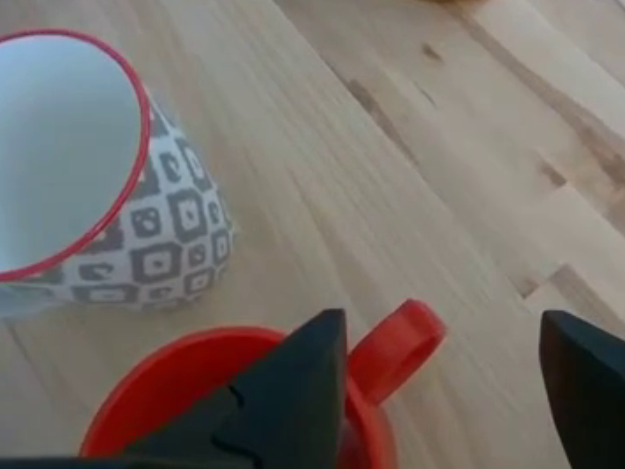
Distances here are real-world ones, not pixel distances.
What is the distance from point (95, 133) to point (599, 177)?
34.4 cm

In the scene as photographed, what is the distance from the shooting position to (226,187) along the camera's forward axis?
0.964ft

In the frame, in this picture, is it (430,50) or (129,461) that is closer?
(129,461)

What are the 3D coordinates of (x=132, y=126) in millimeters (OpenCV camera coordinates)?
(-55, -34, 191)

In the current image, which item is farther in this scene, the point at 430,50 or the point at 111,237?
the point at 430,50

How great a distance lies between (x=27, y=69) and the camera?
0.205 m

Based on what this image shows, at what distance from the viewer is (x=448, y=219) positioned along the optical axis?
263 mm

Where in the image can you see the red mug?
[178,406]

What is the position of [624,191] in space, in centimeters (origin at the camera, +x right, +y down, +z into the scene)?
(22.7, -3.2, 39.0)

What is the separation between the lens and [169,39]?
1.079 feet

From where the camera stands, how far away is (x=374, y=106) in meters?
0.456

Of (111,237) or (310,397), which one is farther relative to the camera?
(111,237)

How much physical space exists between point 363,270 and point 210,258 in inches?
2.66

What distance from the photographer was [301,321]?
26.5 cm

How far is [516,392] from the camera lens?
233 mm

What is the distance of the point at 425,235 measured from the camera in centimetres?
26.4

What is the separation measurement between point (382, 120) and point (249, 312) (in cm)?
23.4

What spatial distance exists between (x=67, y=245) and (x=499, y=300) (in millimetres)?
169
